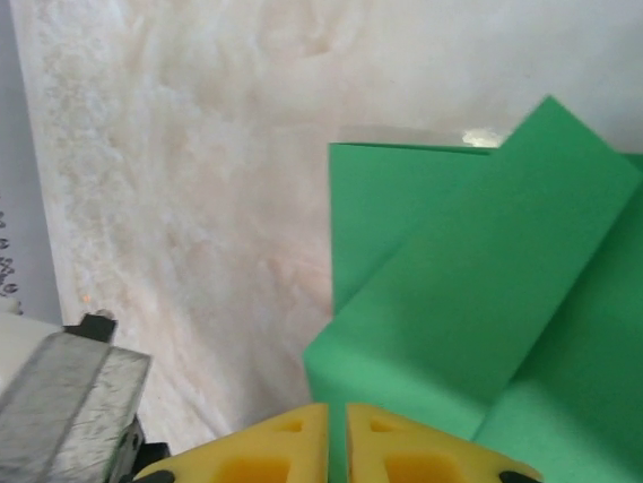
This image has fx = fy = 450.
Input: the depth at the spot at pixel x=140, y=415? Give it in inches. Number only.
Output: 13.5
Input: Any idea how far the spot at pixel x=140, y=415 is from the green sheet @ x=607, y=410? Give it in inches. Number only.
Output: 13.5
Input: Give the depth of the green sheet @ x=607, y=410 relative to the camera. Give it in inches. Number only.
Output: 3.3
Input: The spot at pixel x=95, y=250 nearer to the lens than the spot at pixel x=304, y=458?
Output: no
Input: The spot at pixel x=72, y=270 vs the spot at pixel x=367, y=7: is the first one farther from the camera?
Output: yes
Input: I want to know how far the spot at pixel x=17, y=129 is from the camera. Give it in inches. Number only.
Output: 19.8
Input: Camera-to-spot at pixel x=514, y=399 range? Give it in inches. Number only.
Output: 3.8
